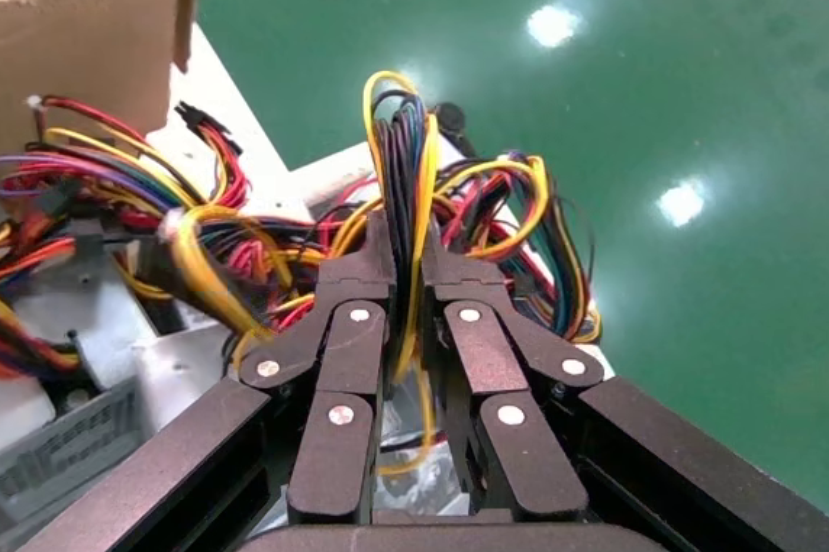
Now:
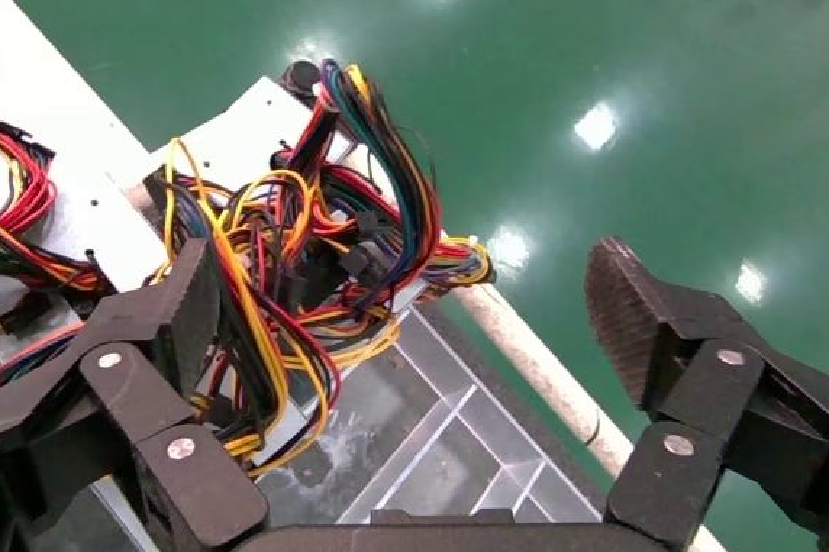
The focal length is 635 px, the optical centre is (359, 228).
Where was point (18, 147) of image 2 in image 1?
[221, 141]
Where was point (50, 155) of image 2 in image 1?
[238, 153]
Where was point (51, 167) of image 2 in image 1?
[241, 162]
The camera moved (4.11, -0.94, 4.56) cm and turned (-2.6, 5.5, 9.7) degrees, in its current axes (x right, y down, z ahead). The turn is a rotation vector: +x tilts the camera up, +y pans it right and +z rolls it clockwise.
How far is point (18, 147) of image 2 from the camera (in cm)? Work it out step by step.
In image 1: (221, 141)
Lens distortion: small
Without the rotation = (221, 141) rotated by (2.6, -5.5, -9.7) degrees = (139, 139)
Shift in x = 139 − 18 = 121 px
Pixels from centre = 139 − 359 = -220 px
Depth = (focal length × move right − pixels from centre × move ahead) / shift = (635 × 4.11 − (-220) × 4.56) / 121 = (2609.85 − (-1003.2)) / 121 = 3613.05 / 121 = 29.9 cm
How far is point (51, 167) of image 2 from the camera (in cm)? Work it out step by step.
In image 1: (241, 162)
Lens distortion: small
Without the rotation = (241, 162) rotated by (2.6, -5.5, -9.7) degrees = (164, 158)
Shift in x = 164 − 51 = 113 px
Pixels from centre = 164 − 359 = -195 px
Depth = (focal length × move right − pixels from centre × move ahead) / shift = (635 × 4.11 − (-195) × 4.56) / 113 = (2609.85 − (-889.2)) / 113 = 3499.05 / 113 = 31.0 cm
